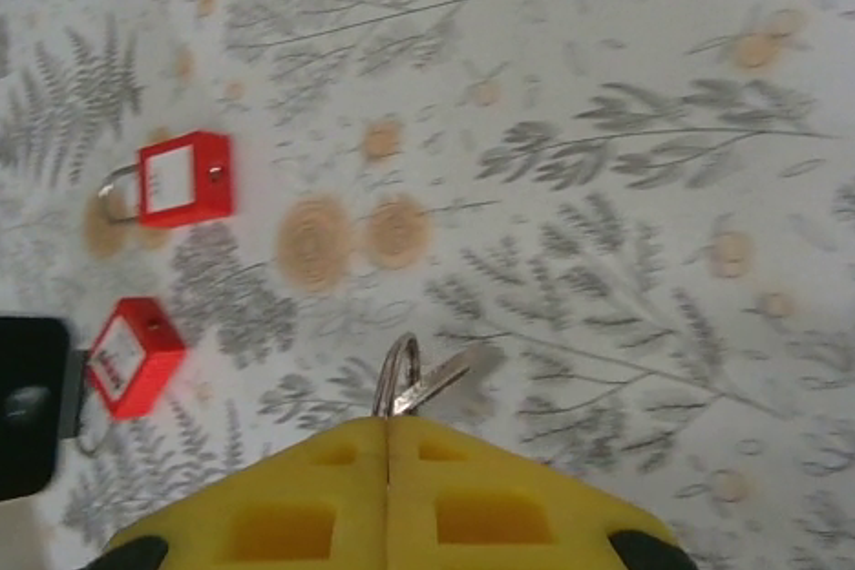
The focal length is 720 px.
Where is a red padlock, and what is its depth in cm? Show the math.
Location: (139, 351)
Endpoints: (104, 404), (162, 311)
Size in pixels = √((162 − 104)² + (404 − 311)²) = 110 px
Real size ≈ 5.1 cm
Depth = focal length × real size / size in pixels = 720 × 5.1 / 110 = 33.4 cm
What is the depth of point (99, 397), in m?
0.373
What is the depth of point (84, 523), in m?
0.369
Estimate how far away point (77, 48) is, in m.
0.421
